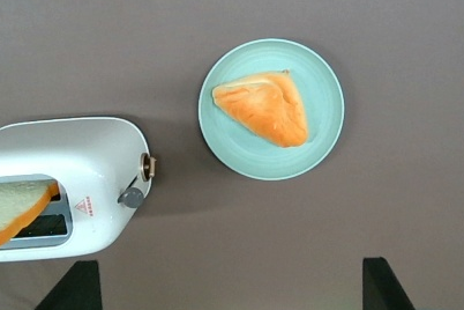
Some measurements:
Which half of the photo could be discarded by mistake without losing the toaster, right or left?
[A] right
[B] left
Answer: [A]
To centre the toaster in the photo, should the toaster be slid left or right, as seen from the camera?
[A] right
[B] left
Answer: [A]
